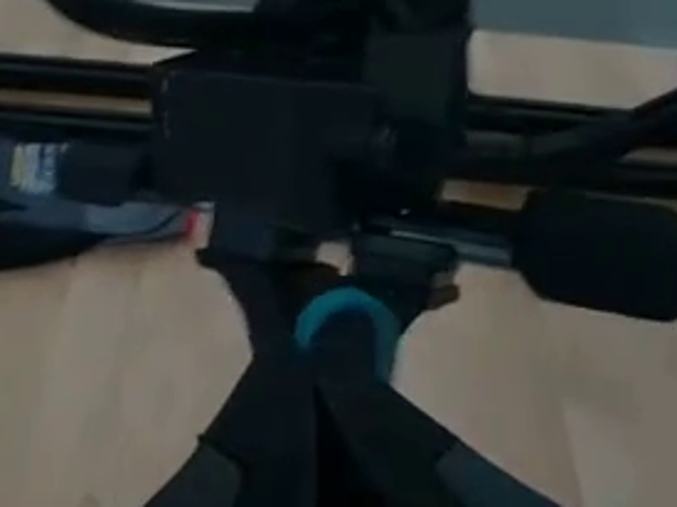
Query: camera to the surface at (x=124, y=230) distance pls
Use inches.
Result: The camera is 20 inches from the surface at (x=124, y=230).
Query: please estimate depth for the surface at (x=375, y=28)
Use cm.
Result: The camera is 21 centimetres from the surface at (x=375, y=28).
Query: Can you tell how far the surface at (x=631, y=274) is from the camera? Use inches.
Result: 8 inches from the camera.
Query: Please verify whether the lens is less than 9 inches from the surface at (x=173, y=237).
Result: no
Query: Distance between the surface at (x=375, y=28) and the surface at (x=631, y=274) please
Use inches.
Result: Around 3 inches, point to point.
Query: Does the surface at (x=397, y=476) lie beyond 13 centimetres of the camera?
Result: no
